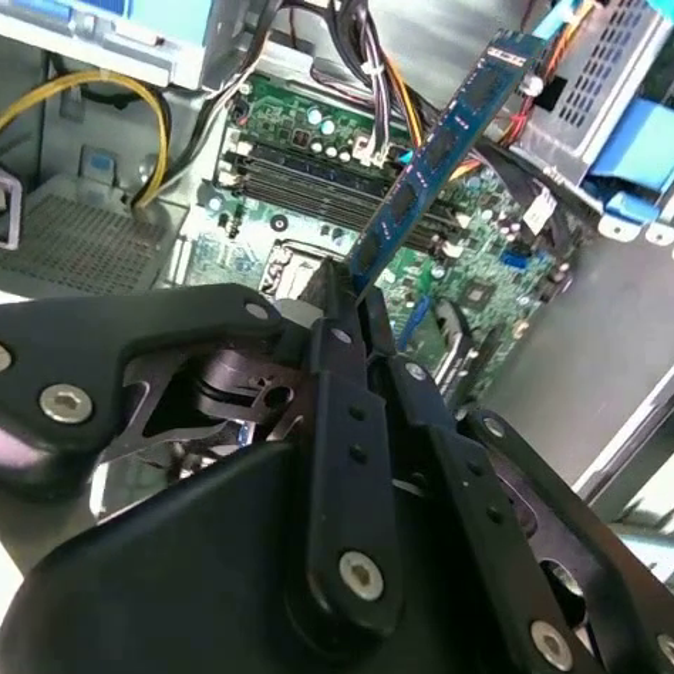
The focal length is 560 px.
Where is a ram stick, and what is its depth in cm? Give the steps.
Position in the image: (445, 148)
Edges: (351, 272), (526, 34)
Size in pixels = sqrt((526 - 351)^2 + (272 - 34)^2) = 295 px
Real size: about 7.1 cm
Distance from the camera = focal length * real size / size in pixels = 560 * 7.1 / 295 = 13.5 cm
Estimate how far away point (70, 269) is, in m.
0.270
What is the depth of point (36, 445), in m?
0.065
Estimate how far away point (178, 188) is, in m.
0.367
